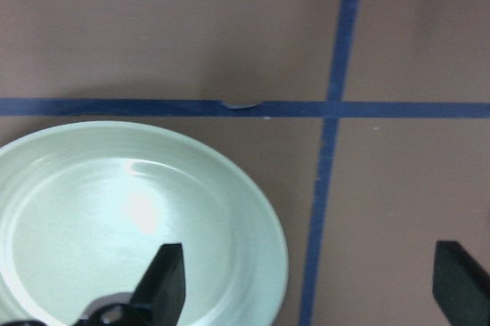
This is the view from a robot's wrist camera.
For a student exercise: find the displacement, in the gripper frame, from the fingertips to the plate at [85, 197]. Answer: Left by 115 millimetres, up by 1 millimetre, forward by 62 millimetres.
